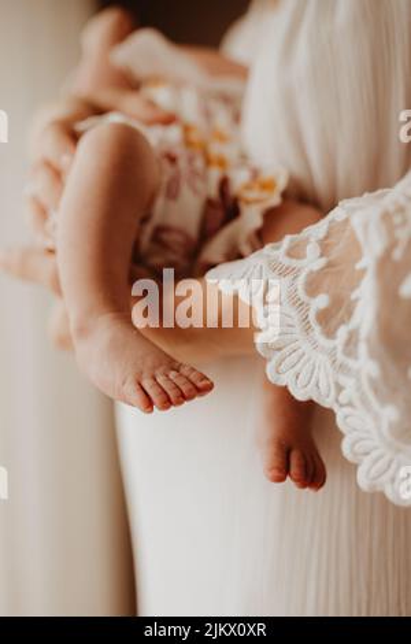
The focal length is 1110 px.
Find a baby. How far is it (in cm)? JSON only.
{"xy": [165, 221], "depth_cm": 65.4}
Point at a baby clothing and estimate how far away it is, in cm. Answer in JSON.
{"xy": [193, 165], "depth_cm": 68.0}
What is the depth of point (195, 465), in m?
0.646
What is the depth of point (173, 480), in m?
0.662
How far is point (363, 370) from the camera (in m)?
0.474
